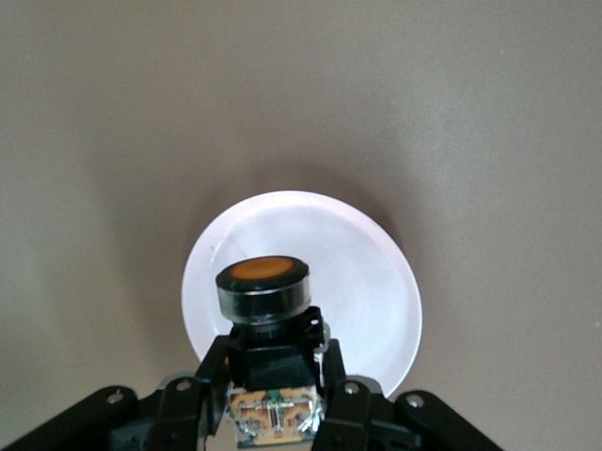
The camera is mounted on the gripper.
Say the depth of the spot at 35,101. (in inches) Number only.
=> 12.4
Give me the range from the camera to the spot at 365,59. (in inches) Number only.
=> 9.8
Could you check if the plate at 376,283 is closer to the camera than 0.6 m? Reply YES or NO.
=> YES.
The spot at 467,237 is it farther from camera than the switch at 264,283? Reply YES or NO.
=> YES.
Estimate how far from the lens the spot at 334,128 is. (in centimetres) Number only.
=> 26.2
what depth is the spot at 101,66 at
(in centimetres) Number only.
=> 29.6
